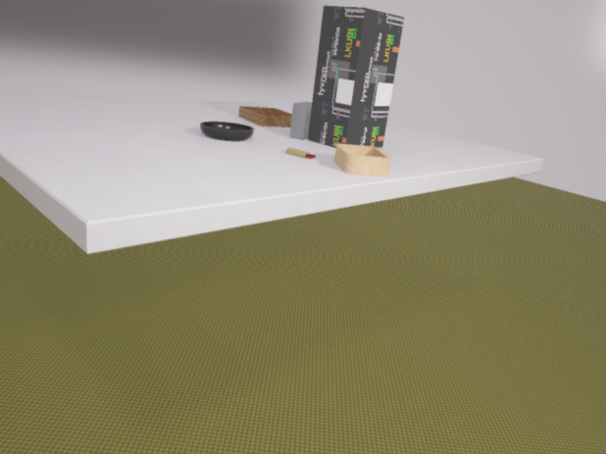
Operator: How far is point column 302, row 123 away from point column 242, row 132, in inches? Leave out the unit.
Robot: 5
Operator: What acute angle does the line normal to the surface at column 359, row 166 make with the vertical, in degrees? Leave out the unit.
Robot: 90
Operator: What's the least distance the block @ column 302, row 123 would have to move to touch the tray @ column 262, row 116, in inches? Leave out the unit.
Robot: 3
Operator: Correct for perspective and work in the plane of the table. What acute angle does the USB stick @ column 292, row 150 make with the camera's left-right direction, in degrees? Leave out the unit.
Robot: 36
